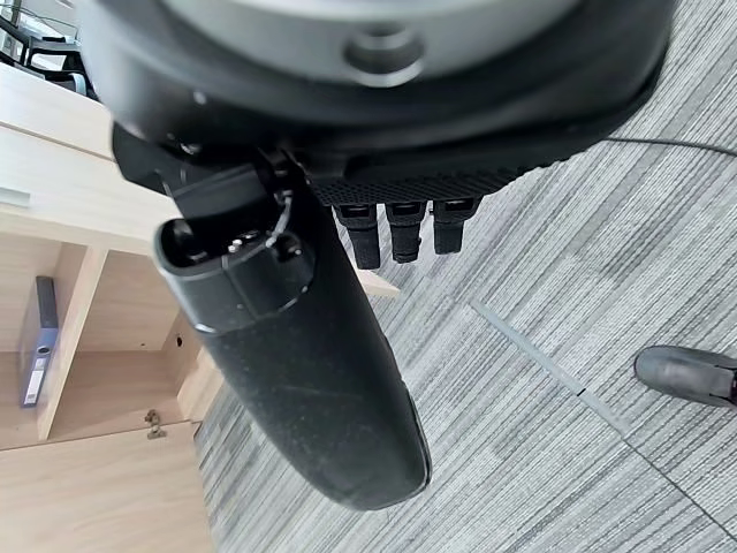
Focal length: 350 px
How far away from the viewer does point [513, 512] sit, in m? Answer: Looks like 0.585 m.
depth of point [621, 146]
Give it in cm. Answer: 54.8 cm, roughly.
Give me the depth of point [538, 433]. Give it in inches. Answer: Looks like 22.6 in.
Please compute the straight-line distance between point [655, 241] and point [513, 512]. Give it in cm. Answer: roughly 48.0 cm
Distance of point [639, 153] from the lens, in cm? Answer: Looks like 53.2 cm.
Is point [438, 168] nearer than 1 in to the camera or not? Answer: No
